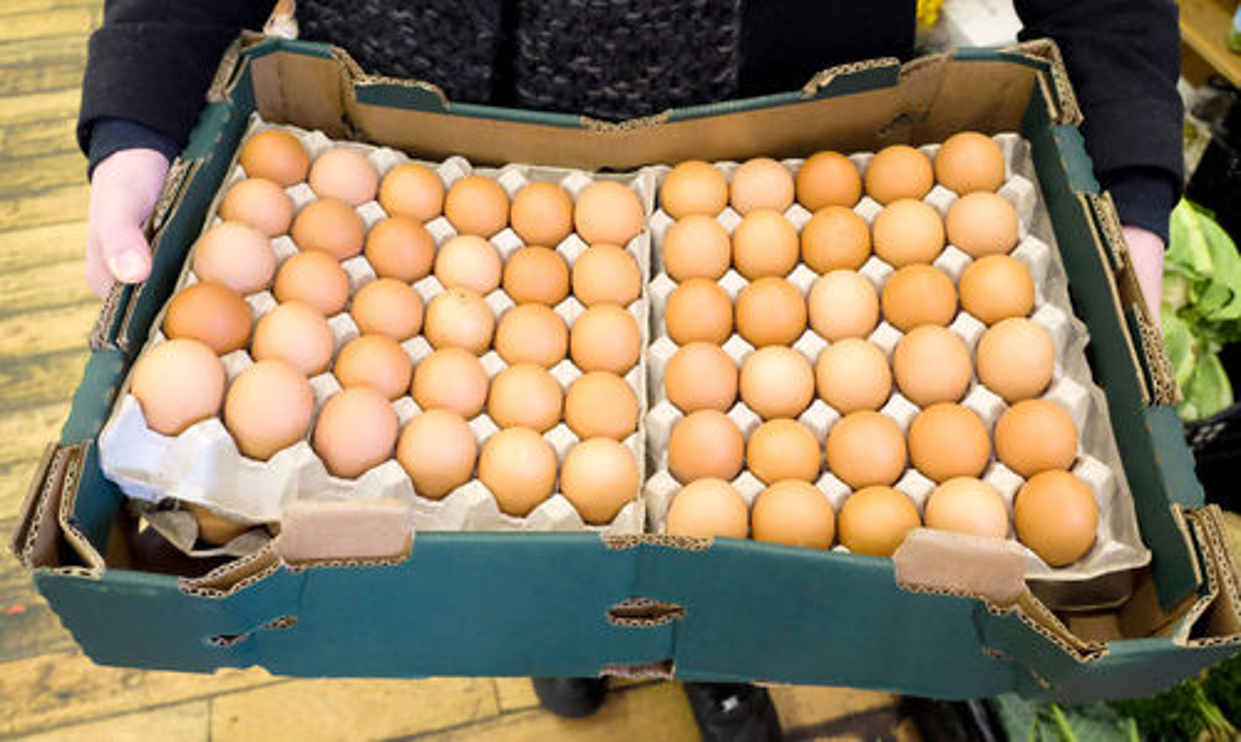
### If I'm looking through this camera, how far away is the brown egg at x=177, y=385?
0.66 metres

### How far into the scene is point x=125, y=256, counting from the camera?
0.68 metres

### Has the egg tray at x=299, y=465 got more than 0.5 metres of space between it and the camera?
yep

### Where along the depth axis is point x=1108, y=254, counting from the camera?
0.69 metres

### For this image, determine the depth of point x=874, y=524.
0.66 metres

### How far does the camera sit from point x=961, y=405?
0.71 metres

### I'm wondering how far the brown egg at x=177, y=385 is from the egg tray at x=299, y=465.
0.07 metres

